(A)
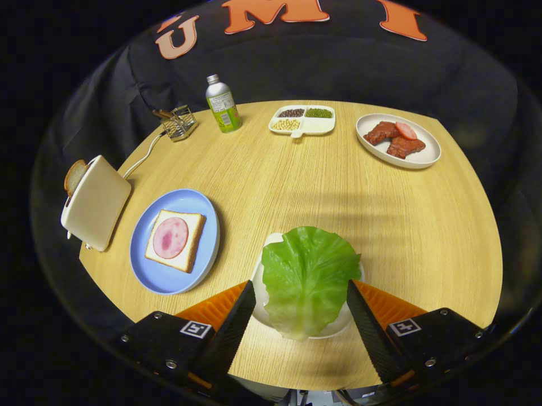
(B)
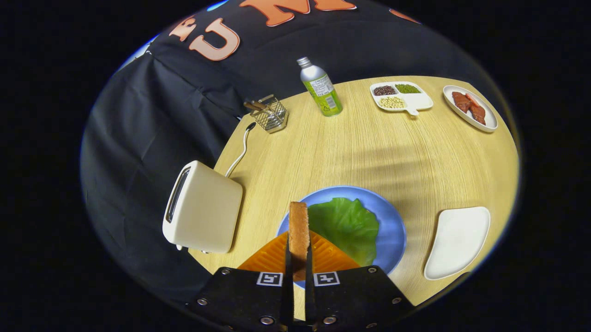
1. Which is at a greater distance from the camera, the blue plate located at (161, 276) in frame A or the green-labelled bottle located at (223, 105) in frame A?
the green-labelled bottle
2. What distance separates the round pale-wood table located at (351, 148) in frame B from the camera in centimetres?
Around 30 cm.
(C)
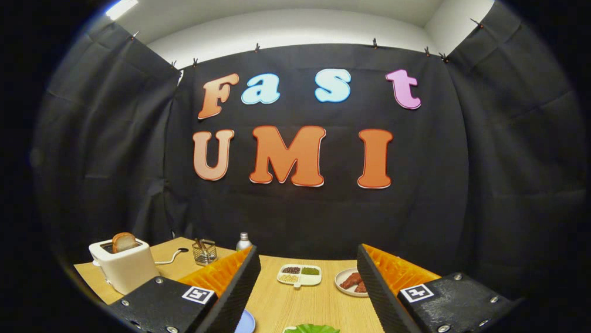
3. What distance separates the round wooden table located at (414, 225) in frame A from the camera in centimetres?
It's about 22 cm away.
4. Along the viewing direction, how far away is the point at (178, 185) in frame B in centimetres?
That's 28 cm.
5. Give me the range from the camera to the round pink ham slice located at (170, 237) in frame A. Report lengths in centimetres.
Somewhere near 27 cm.
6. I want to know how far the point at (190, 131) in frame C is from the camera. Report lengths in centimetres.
Estimated at 108 cm.
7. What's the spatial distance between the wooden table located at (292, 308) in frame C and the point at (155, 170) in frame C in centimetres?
Estimated: 121 cm.
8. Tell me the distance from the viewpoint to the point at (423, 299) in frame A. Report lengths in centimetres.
15 cm or so.
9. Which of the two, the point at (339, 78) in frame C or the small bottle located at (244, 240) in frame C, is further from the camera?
I think the point at (339, 78) in frame C.
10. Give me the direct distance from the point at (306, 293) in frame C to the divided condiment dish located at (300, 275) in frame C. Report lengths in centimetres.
Around 11 cm, point to point.
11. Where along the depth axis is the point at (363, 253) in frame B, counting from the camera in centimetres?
Somewhere near 17 cm.
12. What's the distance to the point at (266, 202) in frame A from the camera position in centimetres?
Roughly 31 cm.
